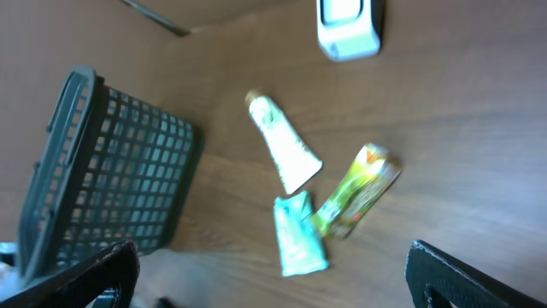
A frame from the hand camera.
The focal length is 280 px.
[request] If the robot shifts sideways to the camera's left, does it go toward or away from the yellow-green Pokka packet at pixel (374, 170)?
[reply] away from
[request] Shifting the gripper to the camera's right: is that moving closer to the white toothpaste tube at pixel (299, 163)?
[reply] yes
